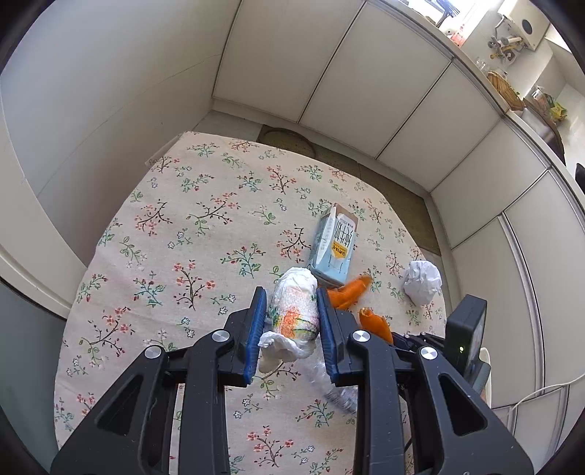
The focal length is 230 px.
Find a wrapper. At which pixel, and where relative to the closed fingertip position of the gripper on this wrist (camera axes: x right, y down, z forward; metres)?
(292, 311), offset (0.000, -0.001, -0.028)

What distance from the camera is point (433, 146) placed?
840mm

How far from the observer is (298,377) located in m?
0.226

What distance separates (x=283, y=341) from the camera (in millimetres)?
89

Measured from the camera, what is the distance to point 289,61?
0.641 meters

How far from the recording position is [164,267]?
0.765 feet

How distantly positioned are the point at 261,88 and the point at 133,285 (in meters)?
0.845

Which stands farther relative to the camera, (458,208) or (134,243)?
(458,208)

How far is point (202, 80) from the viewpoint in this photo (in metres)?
0.602

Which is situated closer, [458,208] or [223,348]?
[223,348]

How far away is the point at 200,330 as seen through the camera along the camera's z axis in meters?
0.216

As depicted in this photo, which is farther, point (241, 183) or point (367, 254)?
point (367, 254)

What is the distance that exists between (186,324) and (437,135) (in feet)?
3.652

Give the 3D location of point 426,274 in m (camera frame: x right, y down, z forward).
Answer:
(0.220, 0.059, 0.323)

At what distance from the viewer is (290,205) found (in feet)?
1.127

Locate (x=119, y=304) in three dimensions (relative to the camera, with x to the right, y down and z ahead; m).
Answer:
(-0.191, 0.072, 0.186)

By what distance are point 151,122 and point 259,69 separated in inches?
18.91

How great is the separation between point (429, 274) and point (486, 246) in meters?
0.648
